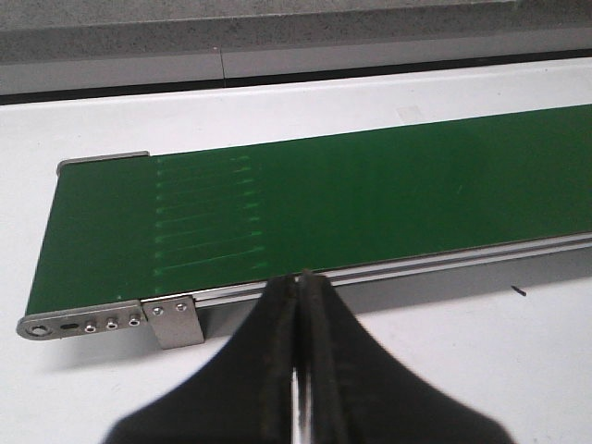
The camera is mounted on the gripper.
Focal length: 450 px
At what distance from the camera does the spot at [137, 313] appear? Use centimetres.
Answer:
about 31.4 cm
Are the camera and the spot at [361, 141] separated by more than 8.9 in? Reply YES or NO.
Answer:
YES
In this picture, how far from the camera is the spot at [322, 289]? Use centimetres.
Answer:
about 10.8 cm
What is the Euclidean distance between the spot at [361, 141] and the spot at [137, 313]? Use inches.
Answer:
about 9.6 in
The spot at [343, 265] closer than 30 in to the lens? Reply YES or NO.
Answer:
YES
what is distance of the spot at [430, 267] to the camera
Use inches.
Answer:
about 13.9 in
